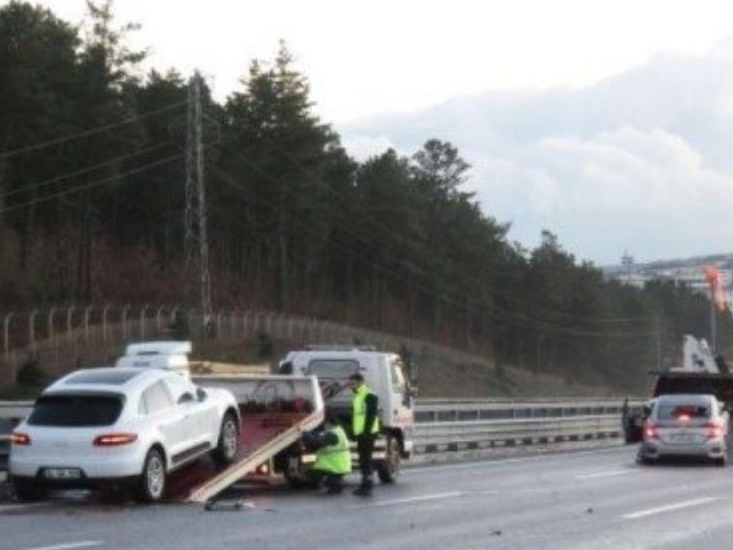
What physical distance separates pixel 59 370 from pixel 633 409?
66.9ft

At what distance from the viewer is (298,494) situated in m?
22.7

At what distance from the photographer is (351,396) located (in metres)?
25.7

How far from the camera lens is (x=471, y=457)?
122ft

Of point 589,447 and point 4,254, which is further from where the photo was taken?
point 4,254

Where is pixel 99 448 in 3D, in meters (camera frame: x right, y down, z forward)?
(-3.37, 2.20, 19.17)

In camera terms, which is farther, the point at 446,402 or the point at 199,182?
the point at 199,182

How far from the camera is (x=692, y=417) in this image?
33167 mm

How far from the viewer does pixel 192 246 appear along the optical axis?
6320cm

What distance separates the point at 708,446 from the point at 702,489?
8.33m

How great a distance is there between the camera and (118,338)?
6079cm

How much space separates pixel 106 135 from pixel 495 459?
145 ft

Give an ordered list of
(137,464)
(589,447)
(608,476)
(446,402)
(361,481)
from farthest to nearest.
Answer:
(589,447) > (446,402) > (608,476) > (361,481) > (137,464)

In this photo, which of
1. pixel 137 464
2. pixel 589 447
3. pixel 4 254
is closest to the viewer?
pixel 137 464

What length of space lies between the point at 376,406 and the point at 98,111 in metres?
55.0

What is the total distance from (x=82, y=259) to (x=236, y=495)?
194 ft

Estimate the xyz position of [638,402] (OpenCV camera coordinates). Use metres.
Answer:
(10.41, 4.86, 57.60)

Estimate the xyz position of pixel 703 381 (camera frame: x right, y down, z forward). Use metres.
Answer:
(9.24, 2.92, 41.25)

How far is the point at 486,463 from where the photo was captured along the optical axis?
3398cm

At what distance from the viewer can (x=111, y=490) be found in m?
20.5

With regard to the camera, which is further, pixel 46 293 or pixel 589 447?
pixel 46 293

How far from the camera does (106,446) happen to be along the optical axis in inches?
755

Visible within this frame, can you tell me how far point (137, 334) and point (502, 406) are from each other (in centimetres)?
2335
